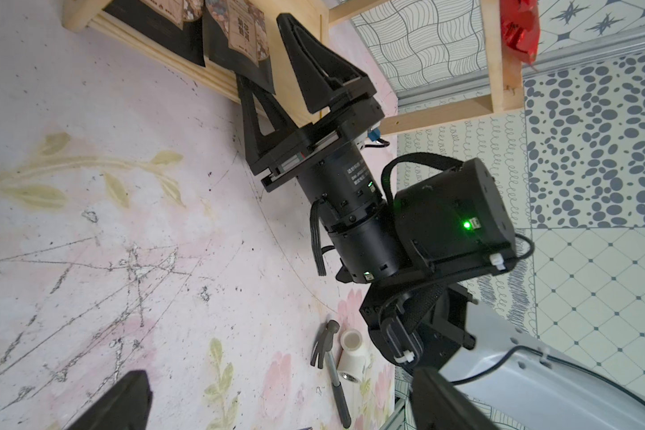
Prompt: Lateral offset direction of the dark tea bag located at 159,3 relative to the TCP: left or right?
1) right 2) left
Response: 2

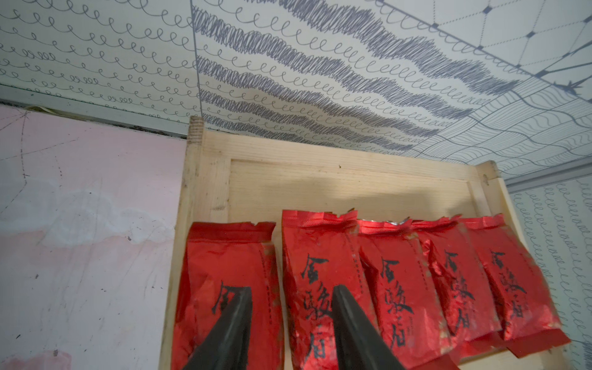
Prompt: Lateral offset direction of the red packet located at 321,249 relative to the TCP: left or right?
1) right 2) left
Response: 1

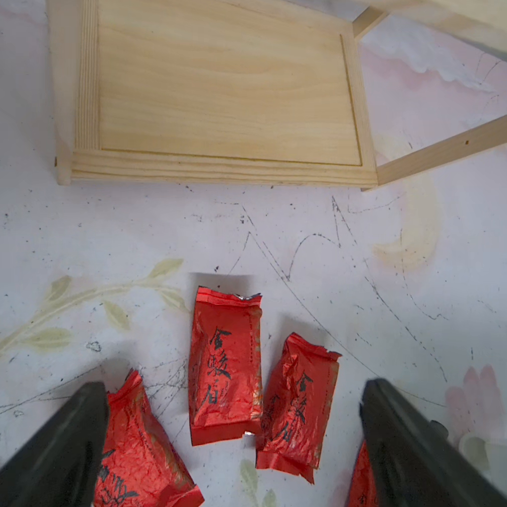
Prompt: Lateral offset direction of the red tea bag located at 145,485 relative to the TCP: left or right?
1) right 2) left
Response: 2

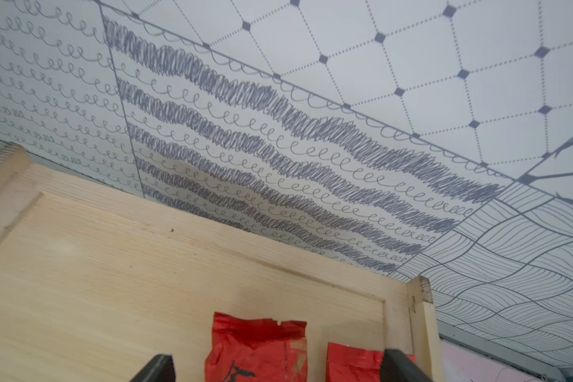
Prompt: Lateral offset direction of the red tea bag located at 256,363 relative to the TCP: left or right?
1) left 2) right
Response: 1

